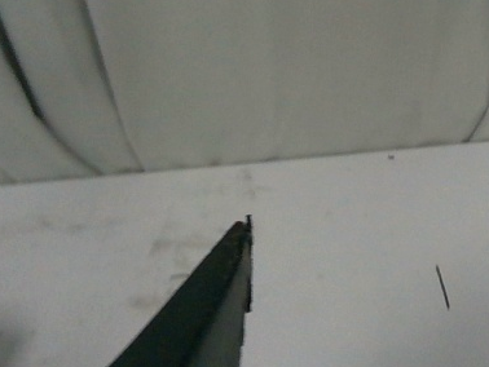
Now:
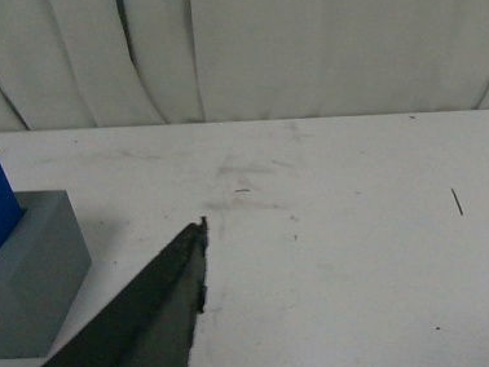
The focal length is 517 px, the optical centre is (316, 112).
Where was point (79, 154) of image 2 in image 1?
out of view
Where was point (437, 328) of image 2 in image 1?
out of view
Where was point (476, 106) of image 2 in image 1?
[468, 139]
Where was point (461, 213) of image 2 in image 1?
[445, 303]
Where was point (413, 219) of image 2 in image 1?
[387, 314]
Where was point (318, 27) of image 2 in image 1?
[266, 65]
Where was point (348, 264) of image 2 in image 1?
out of view
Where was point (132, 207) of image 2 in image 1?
[41, 305]
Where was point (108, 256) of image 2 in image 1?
out of view
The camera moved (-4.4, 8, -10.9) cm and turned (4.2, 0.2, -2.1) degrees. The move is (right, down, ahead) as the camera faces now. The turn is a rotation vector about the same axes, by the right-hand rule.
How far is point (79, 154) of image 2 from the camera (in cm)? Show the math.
Same point in image 1: out of view, so can't triangulate
Depth by eye ~ 57.0 cm
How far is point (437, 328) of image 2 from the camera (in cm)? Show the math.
Same point in image 1: out of view, so can't triangulate
Depth by eye ~ 37.4 cm
